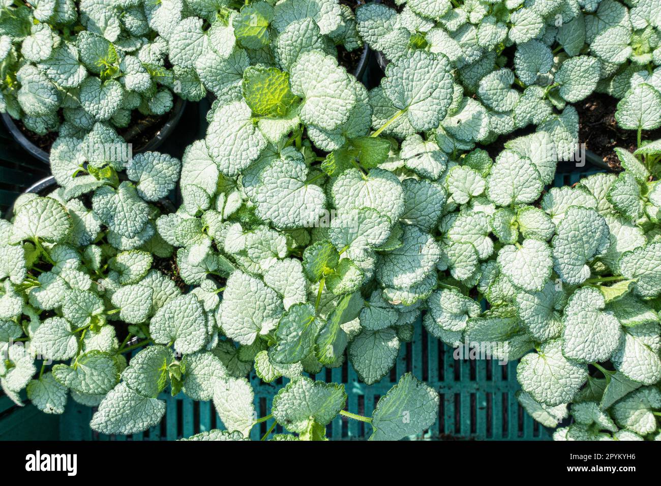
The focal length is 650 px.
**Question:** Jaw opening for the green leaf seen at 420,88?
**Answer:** 4.2 cm

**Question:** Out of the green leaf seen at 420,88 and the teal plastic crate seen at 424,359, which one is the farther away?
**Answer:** the teal plastic crate

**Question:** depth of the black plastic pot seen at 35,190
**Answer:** 42.8 cm

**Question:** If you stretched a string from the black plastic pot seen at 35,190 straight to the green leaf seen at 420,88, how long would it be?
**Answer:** 25.8 cm

